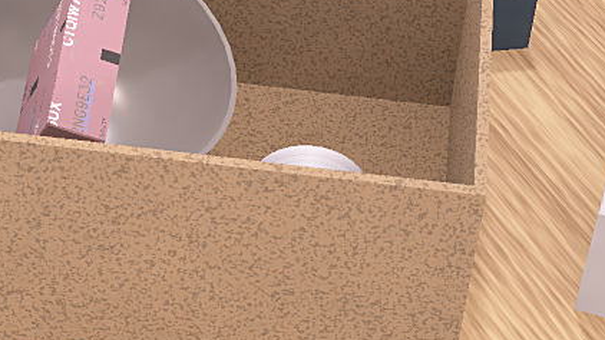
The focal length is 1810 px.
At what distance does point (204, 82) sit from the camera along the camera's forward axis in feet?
3.21

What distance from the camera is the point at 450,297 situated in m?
0.86

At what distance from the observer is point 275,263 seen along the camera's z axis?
861mm

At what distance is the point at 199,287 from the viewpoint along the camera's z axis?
2.879 feet

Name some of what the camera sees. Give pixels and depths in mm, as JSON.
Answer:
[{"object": "box", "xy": [76, 66], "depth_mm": 883}]

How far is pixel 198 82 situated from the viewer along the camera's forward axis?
3.225ft

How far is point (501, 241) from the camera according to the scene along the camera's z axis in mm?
1039

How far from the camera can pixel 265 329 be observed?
0.89 meters

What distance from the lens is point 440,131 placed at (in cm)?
110.1
